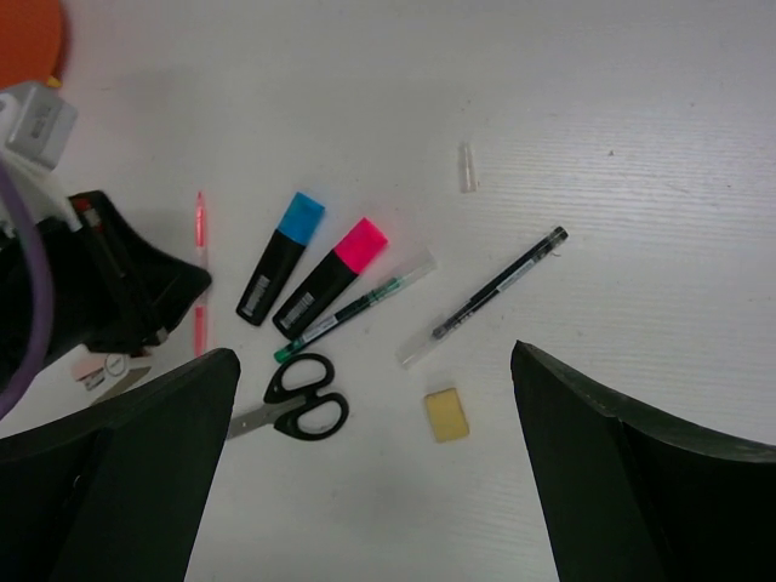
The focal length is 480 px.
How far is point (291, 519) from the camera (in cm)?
36.3
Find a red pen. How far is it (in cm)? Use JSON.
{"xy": [200, 308], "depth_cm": 38.6}
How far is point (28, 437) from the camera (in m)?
0.08
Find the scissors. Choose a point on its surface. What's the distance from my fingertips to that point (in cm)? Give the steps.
Where the fingertips would meet: at (373, 356), depth ≈ 14.9 cm
Scissors: at (286, 405), depth ≈ 36.2 cm
Forward = object depth - fingertip depth = 36.2 - 14.9 = 21.3 cm
Right of the fingertips ≈ -7.3 cm
Down from the fingertips ≈ 6.5 cm
Distance = sqrt(forward^2 + right^2 + down^2) = sqrt(21.3^2 + (-7.3)^2 + 6.5^2) = 23.4 cm
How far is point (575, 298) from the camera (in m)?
0.32
